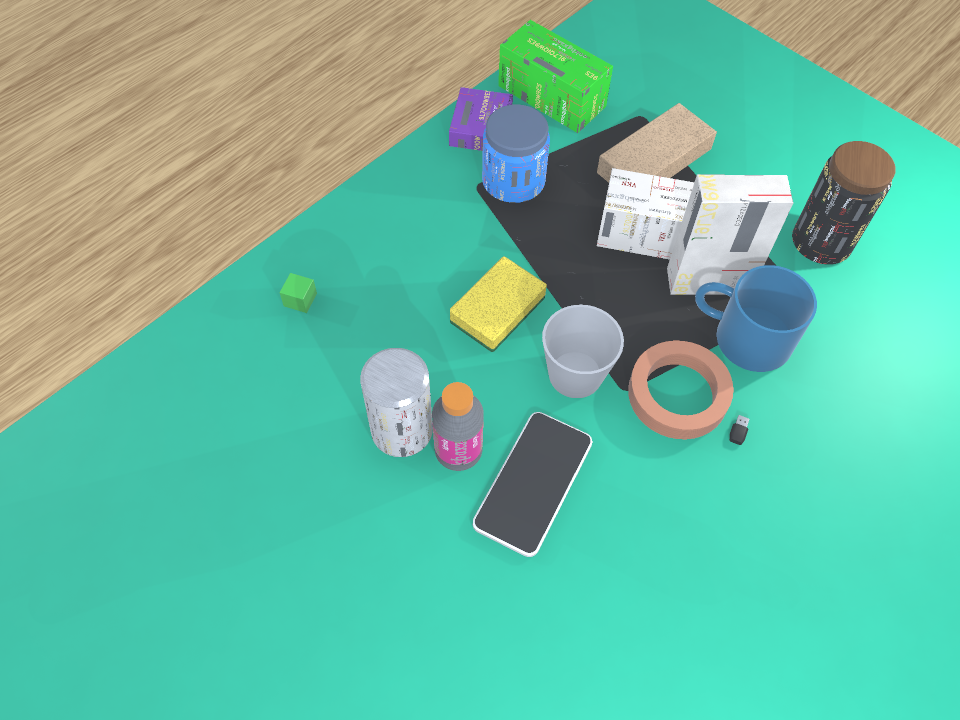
Between the mug at (767, 307) and the can at (397, 401), the one closer to the camera is the can.
Out of point (586, 353) and point (757, 78), the one further from the camera is point (757, 78).
Of the jar at (843, 202) and point (559, 49), the one in front from the camera's view is the jar at (843, 202).
Comparing point (681, 670) with point (274, 349), the nearer to the camera is point (681, 670).
Going straight from the jar at (843, 202) to point (681, 670) covers 53.0 cm.
Point (727, 390) is at a depth of 98.9 cm.
